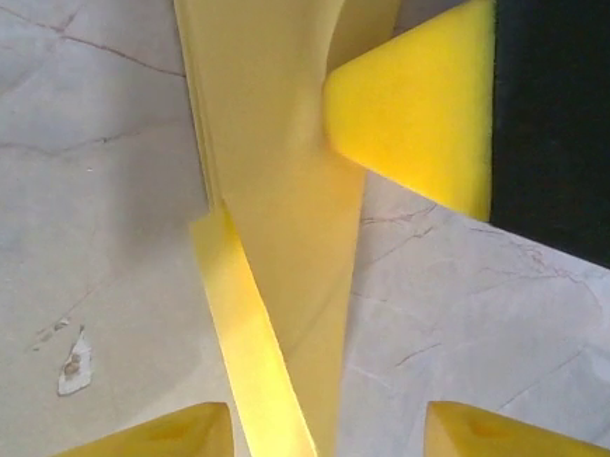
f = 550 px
<question>whats closer to the camera the point at (233, 125) or the point at (292, 431)</question>
<answer>the point at (233, 125)</answer>
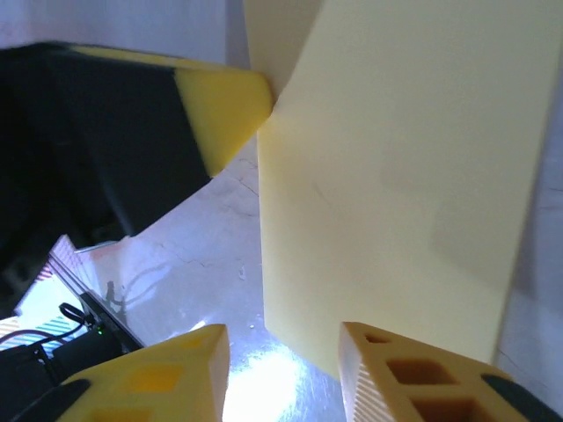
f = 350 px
<question>whats closer to the camera the point at (188, 45) or the point at (246, 372)</question>
<answer>the point at (188, 45)</answer>
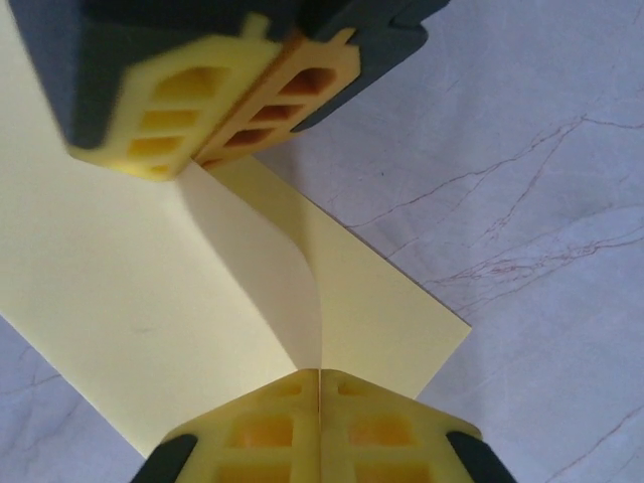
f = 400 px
<question>whats closer to the camera the point at (568, 175) or the point at (322, 414)</question>
<answer>the point at (322, 414)</answer>
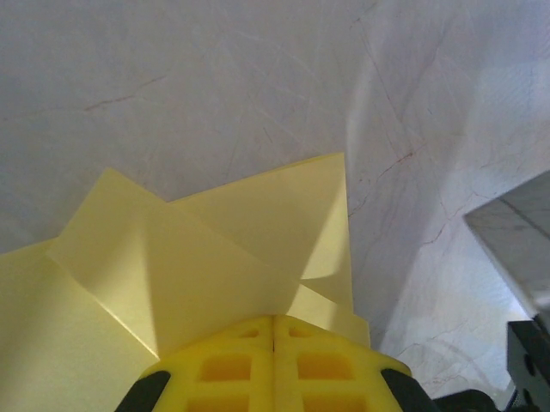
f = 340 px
<question>whats closer to the camera the point at (466, 340) or the point at (341, 304)</question>
<answer>the point at (341, 304)</answer>
